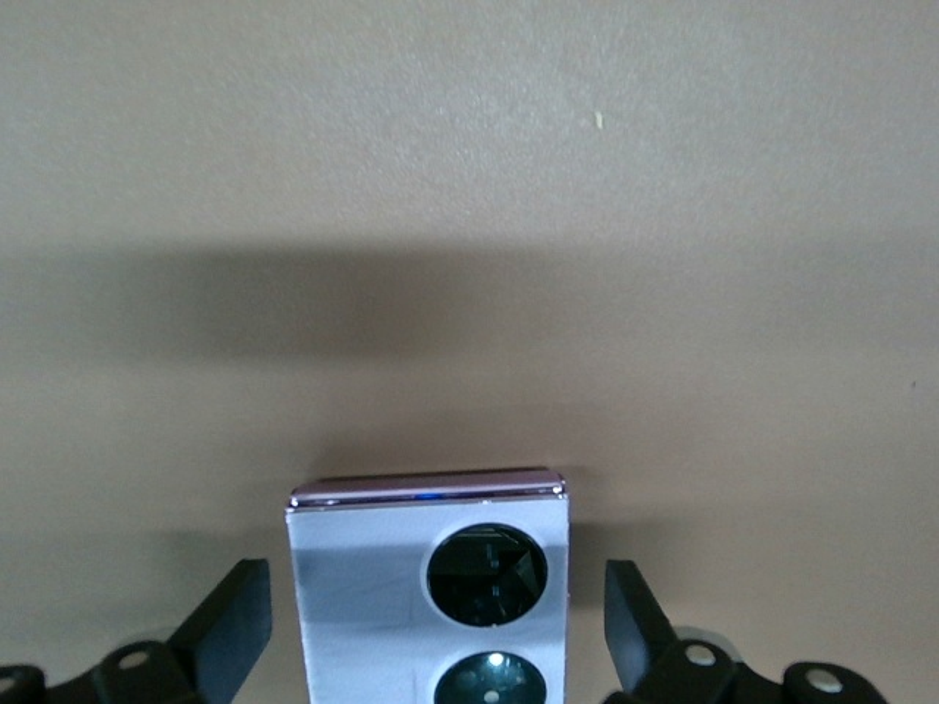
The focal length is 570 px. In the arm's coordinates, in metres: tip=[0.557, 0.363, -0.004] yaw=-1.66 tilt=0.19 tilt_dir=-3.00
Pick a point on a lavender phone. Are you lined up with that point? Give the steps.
Lavender phone: at (426, 588)
Going straight down, the gripper lands at: (438, 573)
Gap right in the picture ≈ -0.002 m
Gap up in the picture ≈ 0.005 m, after correcting for the viewing angle (in raw pixels, the point is below the landing spot)
Picture right, in the arm's axes = (cos(yaw), sin(yaw)) = (cos(-1.66), sin(-1.66)) = (-0.089, -0.996)
Picture up, in the arm's axes = (-sin(yaw), cos(yaw)) = (0.996, -0.089)
Move = gap right × picture right + gap up × picture up = -0.002 × (-0.089, -0.996) + 0.005 × (0.996, -0.089) = (0.005, 0.002) m
New position = tip + move = (0.557, 0.363) + (0.005, 0.002) = (0.562, 0.365) m
Distance to move = √(0.005² + 0.002²) = 0.005 m
Lined up (within 0.02 m)? 0.005 < 0.02, so yes
